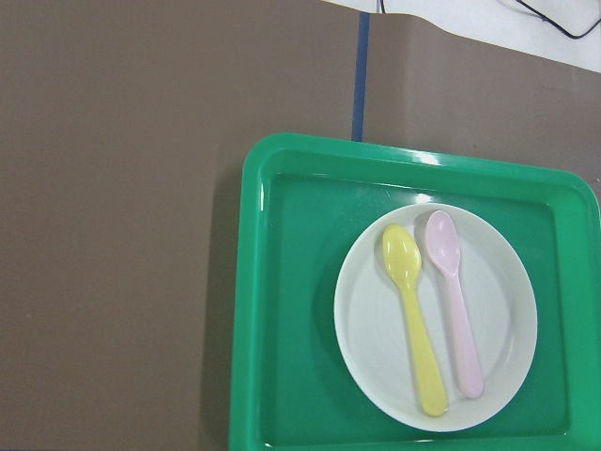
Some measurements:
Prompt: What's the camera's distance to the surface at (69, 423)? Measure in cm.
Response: Close to 30.4 cm.

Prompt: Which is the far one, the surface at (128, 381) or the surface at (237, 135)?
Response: Looks like the surface at (237, 135).

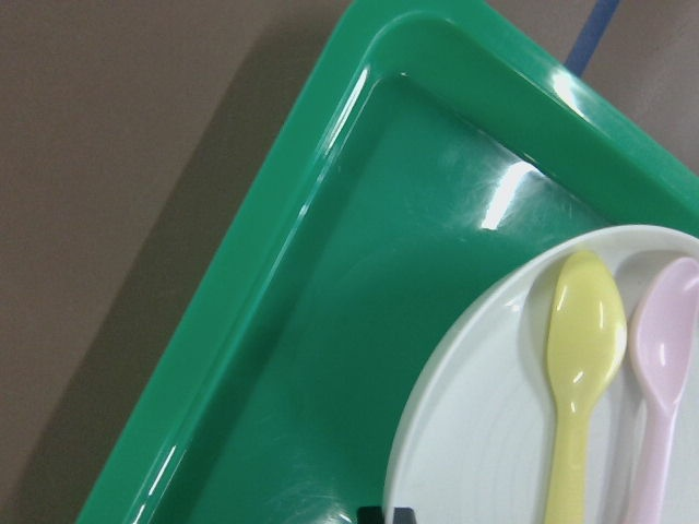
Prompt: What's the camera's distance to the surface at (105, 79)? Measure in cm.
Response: Close to 16.6 cm.

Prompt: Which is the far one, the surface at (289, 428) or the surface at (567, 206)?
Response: Looks like the surface at (567, 206).

